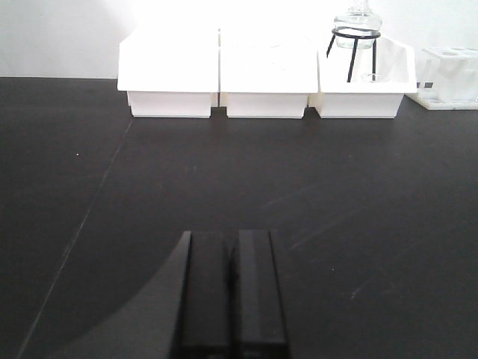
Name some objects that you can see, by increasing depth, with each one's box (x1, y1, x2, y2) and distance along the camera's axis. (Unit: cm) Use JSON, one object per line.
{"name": "white plastic bin", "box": [310, 35, 417, 118], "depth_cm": 59.3}
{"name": "clear glass flask", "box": [334, 0, 382, 49], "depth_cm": 59.6}
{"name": "black metal tripod stand", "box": [326, 29, 381, 82], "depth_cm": 60.9}
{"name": "white plastic bin", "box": [409, 47, 478, 110], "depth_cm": 66.6}

